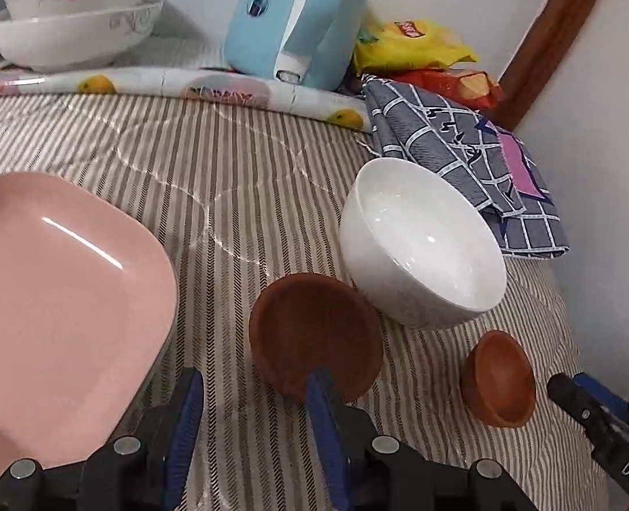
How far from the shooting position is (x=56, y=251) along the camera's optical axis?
0.15 m

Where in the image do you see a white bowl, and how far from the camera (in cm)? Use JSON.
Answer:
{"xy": [423, 245], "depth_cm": 26.0}

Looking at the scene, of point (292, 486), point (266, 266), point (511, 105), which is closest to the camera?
point (292, 486)

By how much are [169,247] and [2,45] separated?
283mm

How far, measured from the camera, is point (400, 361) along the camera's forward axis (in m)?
0.22

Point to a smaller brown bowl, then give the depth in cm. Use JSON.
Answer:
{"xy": [498, 378], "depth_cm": 23.2}

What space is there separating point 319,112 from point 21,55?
11.84 inches

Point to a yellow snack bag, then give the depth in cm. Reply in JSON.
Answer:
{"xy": [411, 44], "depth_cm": 39.2}

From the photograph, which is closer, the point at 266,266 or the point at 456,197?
the point at 266,266

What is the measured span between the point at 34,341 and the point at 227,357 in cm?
10.1

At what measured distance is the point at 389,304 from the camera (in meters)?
0.20

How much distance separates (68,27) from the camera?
203 mm

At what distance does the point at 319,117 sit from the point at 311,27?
0.10 metres

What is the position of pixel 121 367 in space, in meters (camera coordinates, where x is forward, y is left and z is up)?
(0.139, 0.088, -0.051)

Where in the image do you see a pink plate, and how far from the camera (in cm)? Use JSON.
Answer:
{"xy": [30, 303], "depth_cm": 13.1}

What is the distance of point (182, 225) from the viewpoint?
8.41 inches

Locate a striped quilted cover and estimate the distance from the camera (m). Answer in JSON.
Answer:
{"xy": [261, 188], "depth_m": 0.261}

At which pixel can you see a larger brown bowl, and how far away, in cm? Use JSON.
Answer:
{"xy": [313, 332], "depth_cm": 19.1}

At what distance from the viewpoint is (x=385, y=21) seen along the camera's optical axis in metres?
0.45

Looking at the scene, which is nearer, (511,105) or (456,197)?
(456,197)

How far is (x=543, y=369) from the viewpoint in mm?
279

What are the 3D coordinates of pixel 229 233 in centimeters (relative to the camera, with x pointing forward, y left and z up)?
(22.4, 5.4, 1.5)

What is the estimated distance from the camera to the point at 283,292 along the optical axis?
182 mm
